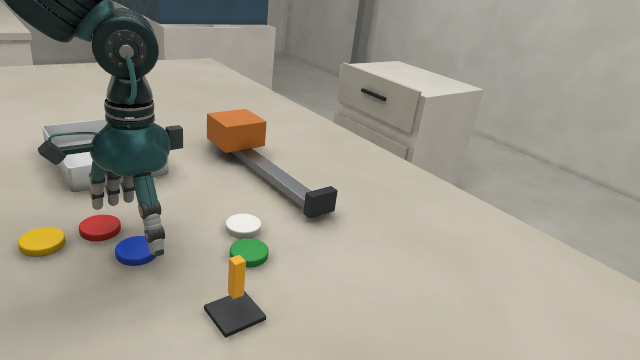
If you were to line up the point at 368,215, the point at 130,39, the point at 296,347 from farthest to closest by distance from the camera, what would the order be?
the point at 368,215 > the point at 296,347 > the point at 130,39

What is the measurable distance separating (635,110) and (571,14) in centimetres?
77.2

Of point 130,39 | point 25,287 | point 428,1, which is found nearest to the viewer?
point 130,39

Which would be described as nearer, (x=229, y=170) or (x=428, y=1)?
(x=229, y=170)

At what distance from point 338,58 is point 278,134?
13.260 ft

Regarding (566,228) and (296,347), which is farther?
(566,228)

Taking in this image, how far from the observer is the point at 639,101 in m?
2.908

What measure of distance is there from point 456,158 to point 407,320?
216.6 centimetres

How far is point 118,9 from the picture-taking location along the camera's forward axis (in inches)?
21.78

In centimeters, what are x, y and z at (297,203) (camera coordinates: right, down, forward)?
(-4.2, 4.4, 85.4)

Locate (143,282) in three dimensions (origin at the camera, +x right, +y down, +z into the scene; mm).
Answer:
(-244, 142, 632)

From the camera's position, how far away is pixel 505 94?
11.809 feet

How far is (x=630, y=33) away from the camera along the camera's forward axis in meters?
2.875

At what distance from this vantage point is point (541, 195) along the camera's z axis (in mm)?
2927

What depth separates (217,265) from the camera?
0.683 m

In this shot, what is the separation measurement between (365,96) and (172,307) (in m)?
2.082

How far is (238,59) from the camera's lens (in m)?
3.310

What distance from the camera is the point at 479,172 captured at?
3142 mm

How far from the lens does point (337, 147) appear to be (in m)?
1.153

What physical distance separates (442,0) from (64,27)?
3868 millimetres

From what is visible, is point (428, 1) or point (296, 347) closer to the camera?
point (296, 347)

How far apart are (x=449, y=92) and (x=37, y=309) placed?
2167 millimetres

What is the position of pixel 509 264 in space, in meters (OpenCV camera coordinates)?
(0.322, 0.144, 0.777)
